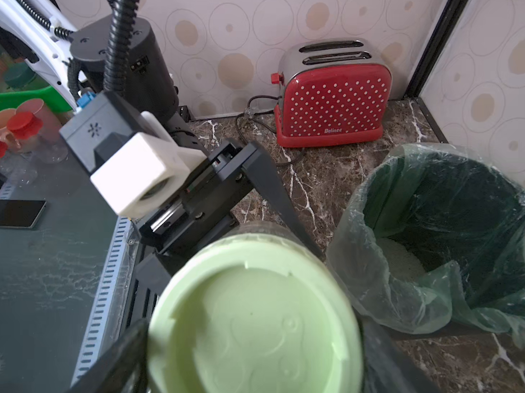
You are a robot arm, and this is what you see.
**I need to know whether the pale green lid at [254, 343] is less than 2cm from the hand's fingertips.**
Yes.

